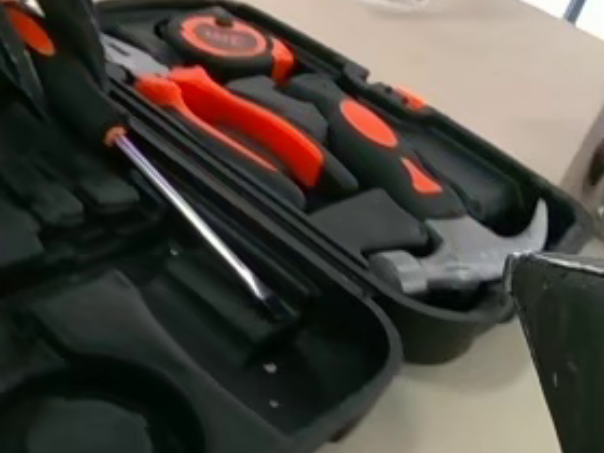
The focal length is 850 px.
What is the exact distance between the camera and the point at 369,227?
32.5 cm

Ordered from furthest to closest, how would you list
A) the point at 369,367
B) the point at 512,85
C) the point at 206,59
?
the point at 512,85
the point at 206,59
the point at 369,367

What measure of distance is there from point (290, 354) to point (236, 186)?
0.071m

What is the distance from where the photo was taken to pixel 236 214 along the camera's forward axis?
300 millimetres

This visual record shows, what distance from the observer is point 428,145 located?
40.1cm

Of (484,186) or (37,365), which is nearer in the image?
(37,365)

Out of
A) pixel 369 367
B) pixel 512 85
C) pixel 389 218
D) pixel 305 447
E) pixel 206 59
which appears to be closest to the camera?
pixel 305 447

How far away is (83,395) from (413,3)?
514 mm

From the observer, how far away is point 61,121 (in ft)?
1.066

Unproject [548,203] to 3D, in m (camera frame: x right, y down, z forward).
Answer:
(0.104, -0.010, 0.379)

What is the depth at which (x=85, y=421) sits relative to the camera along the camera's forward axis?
8.55 inches

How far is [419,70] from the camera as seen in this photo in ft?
1.883

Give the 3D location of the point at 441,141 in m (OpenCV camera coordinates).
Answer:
(0.064, -0.040, 0.409)

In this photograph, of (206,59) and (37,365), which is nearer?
(37,365)

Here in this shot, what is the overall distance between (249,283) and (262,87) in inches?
5.66

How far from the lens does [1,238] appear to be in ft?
0.853

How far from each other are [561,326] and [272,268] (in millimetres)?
196

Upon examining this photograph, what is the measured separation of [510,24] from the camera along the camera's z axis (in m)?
0.719

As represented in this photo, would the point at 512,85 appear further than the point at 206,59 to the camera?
Yes

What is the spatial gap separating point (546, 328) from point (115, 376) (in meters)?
0.154

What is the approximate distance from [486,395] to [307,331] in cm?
7.2

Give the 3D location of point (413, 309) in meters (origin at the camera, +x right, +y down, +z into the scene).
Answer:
(0.035, 0.026, 0.279)

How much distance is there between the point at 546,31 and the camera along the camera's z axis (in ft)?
2.397
